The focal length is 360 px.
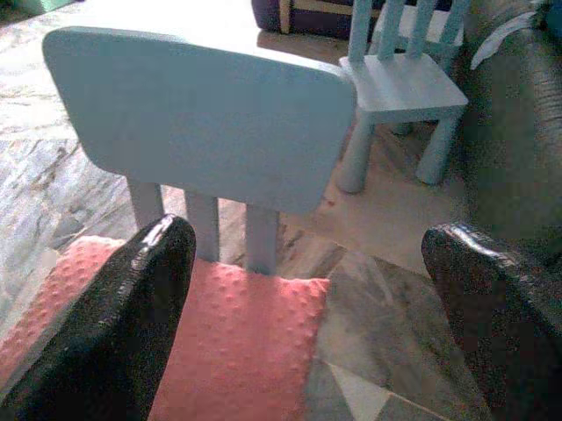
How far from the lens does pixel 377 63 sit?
107.5 centimetres

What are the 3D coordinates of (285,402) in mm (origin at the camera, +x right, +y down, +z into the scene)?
(4, 220, 404)

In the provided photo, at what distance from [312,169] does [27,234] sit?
98.3 centimetres

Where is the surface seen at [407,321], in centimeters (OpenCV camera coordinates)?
(30.1, 27.8, 87.0)

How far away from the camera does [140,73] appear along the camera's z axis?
1.300ft

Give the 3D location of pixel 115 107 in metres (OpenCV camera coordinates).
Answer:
(-0.201, -0.119, 0.431)

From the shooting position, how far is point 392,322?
0.870 meters

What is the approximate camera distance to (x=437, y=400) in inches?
30.19

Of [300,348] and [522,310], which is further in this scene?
[300,348]

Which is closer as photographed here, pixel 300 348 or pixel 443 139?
pixel 300 348

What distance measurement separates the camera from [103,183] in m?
1.153

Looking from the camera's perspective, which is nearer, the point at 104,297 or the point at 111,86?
the point at 104,297

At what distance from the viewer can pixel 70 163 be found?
121.5 centimetres

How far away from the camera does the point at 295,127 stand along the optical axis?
1.261ft

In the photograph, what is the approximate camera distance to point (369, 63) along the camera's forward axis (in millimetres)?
1075

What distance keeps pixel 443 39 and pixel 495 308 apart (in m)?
1.309

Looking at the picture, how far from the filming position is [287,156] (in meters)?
0.407

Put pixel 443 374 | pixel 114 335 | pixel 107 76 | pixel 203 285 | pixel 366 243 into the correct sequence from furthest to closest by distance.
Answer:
pixel 366 243
pixel 443 374
pixel 203 285
pixel 107 76
pixel 114 335

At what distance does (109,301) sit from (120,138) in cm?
44.4

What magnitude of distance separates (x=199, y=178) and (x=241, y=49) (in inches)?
6.73

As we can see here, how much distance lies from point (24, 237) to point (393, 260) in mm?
1035

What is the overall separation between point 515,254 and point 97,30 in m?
0.450

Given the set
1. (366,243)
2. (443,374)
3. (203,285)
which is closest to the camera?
(203,285)
